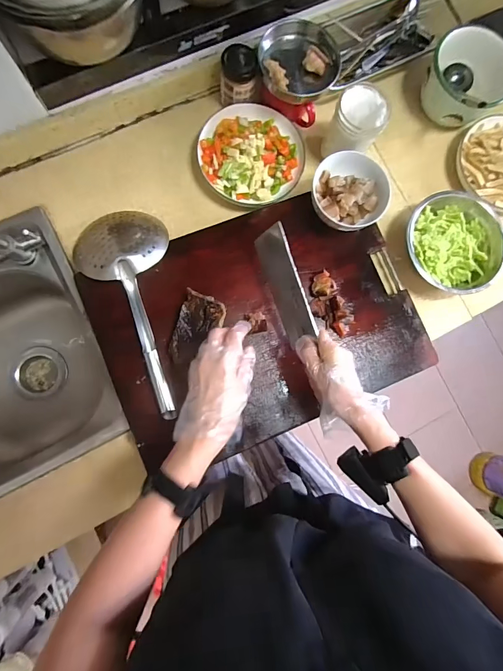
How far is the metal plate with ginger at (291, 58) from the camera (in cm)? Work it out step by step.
Edge pixels: (299, 19), (299, 104)
Physical span ≈ 13.7 cm
Apparent span = 104 - 19 = 85 px
Focal length ≈ 350 px
Distance from the camera = focal length * physical span / apparent span = 350 * 13.7 / 85 = 56.4 cm
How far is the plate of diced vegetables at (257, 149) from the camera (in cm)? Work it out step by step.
Edge pixels: (196, 155), (305, 155)
Physical span ≈ 18.3 cm
Apparent span = 305 - 196 = 109 px
Distance from the camera = focal length * physical span / apparent span = 350 * 18.3 / 109 = 58.8 cm
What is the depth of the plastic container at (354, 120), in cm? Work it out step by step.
Edge pixels: (353, 85), (325, 158)
Physical span ≈ 12.7 cm
Apparent span = sqrt((353 - 325)^2 + (158 - 85)^2) = 78 px
Distance from the camera = focal length * physical span / apparent span = 350 * 12.7 / 78 = 57.0 cm
